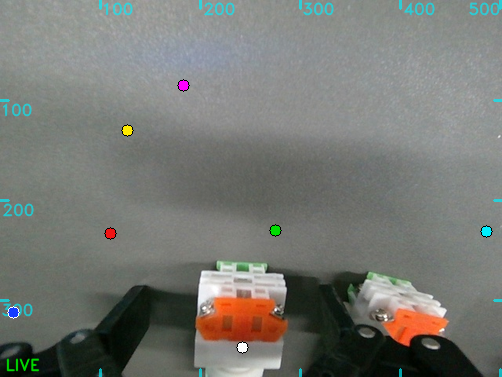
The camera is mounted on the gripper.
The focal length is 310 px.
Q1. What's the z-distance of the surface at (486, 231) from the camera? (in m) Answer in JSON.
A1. {"answer_m": 0.148}

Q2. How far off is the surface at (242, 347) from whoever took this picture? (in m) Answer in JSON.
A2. {"answer_m": 0.124}

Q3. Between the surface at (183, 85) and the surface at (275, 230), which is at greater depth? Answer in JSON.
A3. {"answer": "surface at (275, 230)"}

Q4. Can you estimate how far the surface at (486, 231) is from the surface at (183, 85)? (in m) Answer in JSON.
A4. {"answer_m": 0.158}

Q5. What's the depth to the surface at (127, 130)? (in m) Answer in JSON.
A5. {"answer_m": 0.123}

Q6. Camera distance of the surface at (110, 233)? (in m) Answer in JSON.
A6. {"answer_m": 0.136}

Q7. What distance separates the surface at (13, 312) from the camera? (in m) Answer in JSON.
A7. {"answer_m": 0.144}

